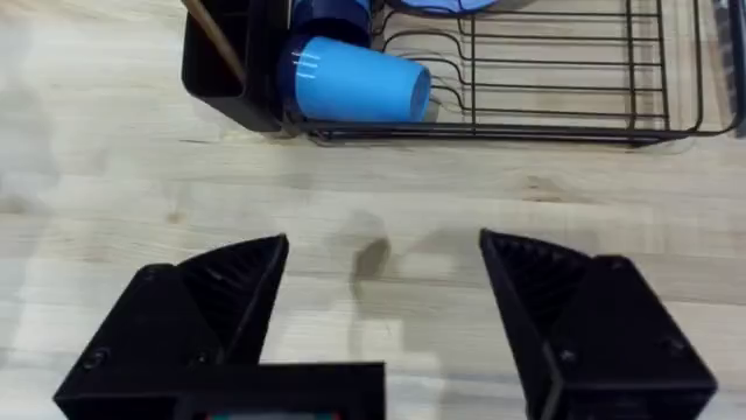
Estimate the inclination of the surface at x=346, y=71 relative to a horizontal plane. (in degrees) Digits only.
10

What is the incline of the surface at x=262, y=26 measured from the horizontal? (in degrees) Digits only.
81

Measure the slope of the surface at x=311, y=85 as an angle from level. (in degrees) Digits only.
29

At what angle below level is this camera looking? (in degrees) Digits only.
82

